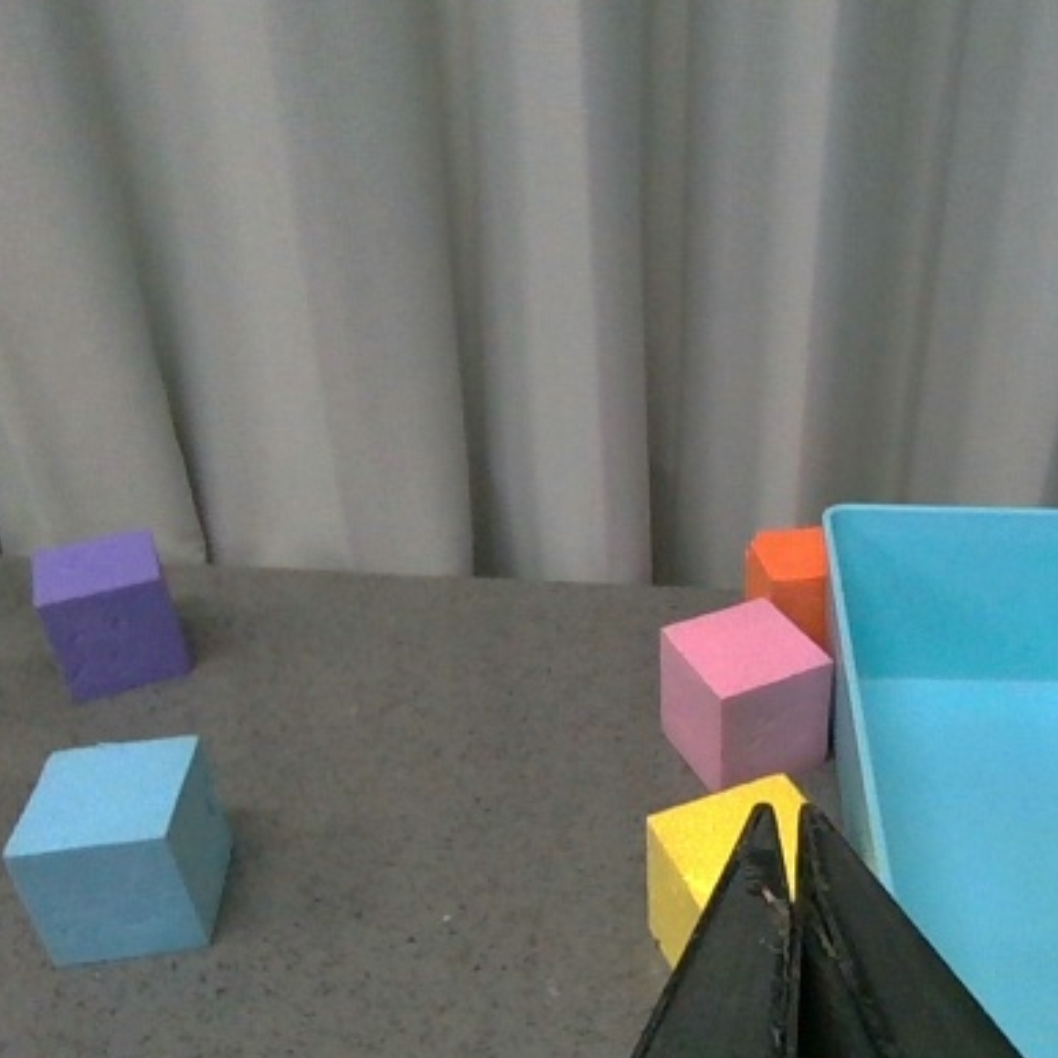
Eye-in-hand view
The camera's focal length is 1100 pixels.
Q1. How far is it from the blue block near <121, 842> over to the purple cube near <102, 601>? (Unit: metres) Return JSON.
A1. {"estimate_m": 0.203}

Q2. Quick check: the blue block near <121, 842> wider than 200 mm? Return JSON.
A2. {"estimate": false}

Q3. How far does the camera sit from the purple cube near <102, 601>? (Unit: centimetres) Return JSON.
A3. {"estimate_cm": 55.3}

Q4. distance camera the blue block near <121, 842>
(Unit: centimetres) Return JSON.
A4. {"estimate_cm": 39.3}

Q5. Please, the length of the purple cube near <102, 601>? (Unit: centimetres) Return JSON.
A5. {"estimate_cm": 8.4}

